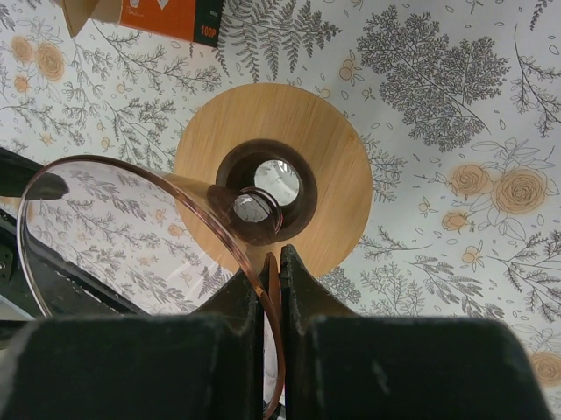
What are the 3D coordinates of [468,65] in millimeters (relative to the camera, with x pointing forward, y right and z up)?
(272, 152, 117)

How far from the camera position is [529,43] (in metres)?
0.257

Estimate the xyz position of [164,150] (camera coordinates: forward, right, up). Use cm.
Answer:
(37.7, -12.6, 6.6)

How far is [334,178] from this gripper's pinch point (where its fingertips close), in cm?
5.8

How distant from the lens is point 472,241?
1.024 feet

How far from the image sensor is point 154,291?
0.562 feet

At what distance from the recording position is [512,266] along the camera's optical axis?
309 millimetres

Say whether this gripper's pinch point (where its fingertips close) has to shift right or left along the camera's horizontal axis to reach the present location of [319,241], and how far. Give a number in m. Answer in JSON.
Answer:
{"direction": "right", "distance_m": 0.025}

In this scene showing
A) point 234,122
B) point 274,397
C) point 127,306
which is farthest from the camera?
point 234,122

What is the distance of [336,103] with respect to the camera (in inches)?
12.21

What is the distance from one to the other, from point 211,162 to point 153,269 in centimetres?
6.9

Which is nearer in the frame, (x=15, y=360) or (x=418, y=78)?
(x=15, y=360)

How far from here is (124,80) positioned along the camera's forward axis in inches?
14.36

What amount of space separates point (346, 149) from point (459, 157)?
0.169 metres

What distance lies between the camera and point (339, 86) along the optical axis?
0.305 meters

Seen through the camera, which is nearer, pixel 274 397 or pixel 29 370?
pixel 29 370

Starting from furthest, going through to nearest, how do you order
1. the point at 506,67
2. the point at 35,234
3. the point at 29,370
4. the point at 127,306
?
the point at 506,67, the point at 127,306, the point at 35,234, the point at 29,370

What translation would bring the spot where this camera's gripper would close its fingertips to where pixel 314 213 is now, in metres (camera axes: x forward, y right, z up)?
(0.043, 0.022, 0.017)

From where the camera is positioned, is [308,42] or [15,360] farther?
[308,42]

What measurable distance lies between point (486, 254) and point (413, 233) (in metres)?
0.066

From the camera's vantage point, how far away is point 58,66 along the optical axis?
0.383 metres

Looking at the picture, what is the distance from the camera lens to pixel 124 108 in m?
0.375

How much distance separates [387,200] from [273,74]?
15.9 centimetres

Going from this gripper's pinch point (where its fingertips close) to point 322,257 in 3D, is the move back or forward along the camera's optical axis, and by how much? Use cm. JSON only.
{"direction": "forward", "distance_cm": 5.1}

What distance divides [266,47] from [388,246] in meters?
0.221

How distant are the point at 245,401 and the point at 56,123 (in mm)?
459

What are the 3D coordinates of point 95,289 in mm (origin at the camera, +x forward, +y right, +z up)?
(161, -87, -37)
